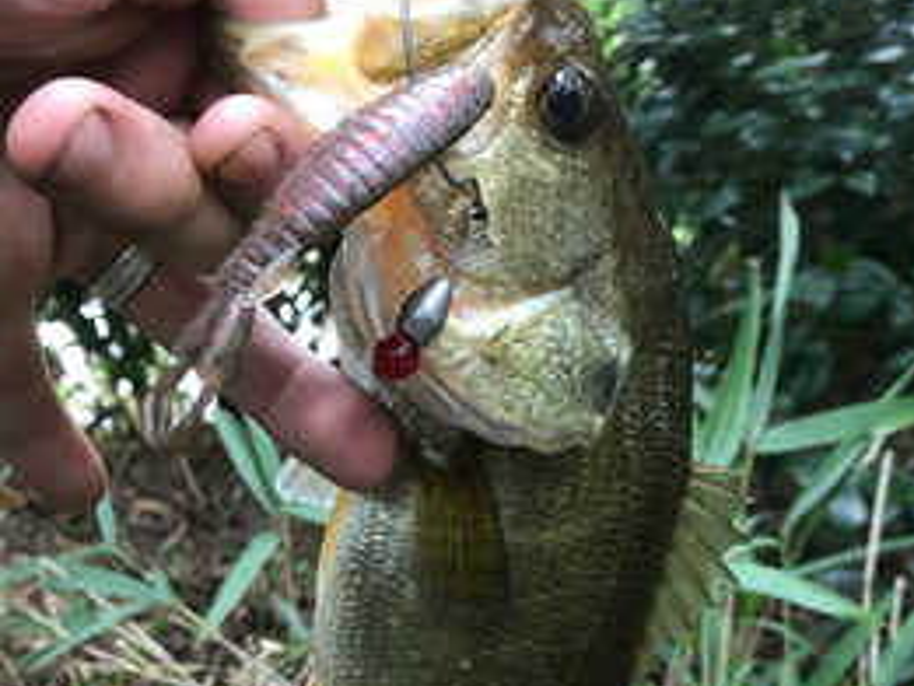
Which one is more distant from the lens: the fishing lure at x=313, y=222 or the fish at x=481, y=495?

Farther: the fish

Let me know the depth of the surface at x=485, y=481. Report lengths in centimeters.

30.8 centimeters, roughly.

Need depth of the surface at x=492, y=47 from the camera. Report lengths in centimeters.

27.8 centimeters from the camera.

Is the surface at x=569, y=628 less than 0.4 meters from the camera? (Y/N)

Y

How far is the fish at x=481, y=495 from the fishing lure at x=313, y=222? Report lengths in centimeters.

About 9.6 centimeters apart.

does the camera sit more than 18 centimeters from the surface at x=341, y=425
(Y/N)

Y

